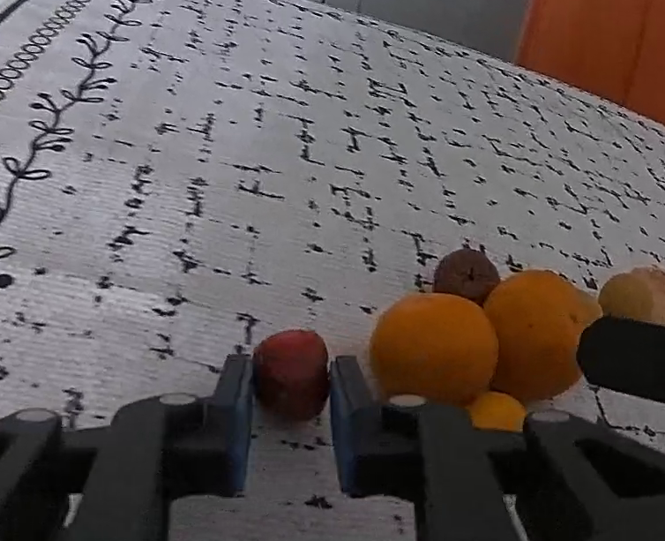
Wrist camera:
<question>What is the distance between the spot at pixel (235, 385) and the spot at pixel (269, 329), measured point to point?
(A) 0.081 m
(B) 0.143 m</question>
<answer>(A)</answer>
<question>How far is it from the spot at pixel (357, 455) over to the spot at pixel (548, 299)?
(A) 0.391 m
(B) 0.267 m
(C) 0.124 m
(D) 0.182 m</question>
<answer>(C)</answer>
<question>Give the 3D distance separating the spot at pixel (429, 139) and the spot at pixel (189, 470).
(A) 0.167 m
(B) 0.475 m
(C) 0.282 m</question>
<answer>(C)</answer>
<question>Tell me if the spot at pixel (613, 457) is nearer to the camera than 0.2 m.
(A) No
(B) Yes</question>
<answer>(B)</answer>
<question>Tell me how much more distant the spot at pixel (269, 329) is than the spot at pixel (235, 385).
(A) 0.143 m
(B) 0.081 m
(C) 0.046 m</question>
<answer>(B)</answer>
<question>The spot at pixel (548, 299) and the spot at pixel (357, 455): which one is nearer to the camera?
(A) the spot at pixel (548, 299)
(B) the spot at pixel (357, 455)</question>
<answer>(B)</answer>
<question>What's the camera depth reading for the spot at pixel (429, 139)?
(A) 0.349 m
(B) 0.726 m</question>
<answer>(A)</answer>
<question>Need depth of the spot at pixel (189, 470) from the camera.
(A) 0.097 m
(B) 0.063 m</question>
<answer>(A)</answer>
